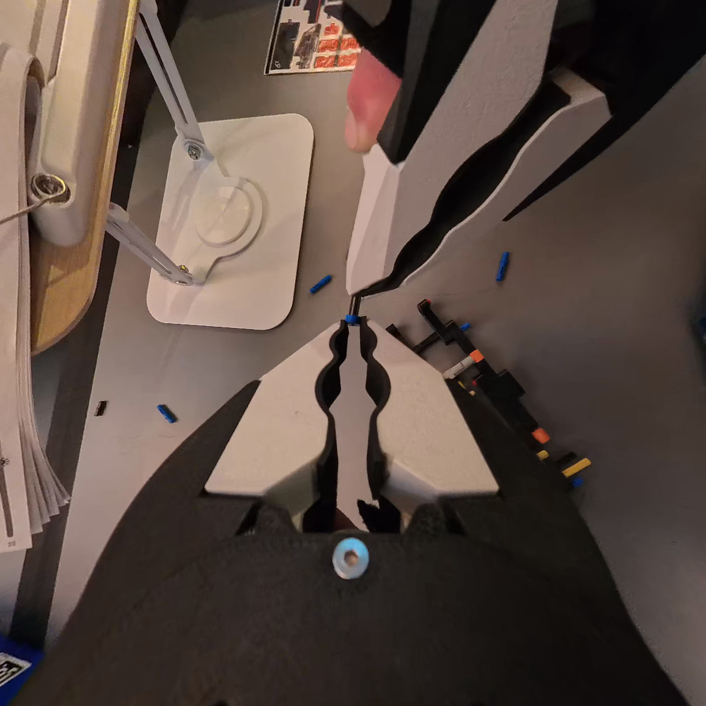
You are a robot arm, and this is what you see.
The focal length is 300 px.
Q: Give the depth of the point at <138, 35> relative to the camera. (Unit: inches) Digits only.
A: 8.2
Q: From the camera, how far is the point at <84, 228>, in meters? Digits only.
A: 0.134
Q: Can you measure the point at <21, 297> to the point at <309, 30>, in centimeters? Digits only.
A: 38.7
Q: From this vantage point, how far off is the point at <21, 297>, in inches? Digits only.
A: 4.7
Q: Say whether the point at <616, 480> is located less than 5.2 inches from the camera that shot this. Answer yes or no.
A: no
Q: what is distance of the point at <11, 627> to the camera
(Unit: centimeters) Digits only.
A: 31.1
